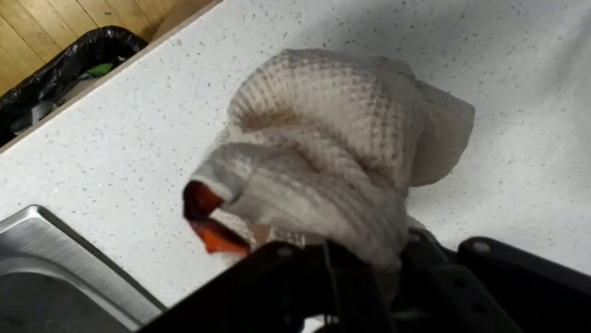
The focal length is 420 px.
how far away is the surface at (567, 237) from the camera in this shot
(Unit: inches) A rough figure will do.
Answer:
The camera is 17 inches from the surface at (567, 237).
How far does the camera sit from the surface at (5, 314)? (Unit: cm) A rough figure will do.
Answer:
That's 38 centimeters.
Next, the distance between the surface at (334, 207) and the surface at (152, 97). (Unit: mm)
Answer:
Estimated: 222 millimeters.
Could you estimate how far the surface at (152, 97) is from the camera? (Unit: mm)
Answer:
I'd estimate 302 millimeters.
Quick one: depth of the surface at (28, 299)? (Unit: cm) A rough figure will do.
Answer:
38 centimeters, roughly.
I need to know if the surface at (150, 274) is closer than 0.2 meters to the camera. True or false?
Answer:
false
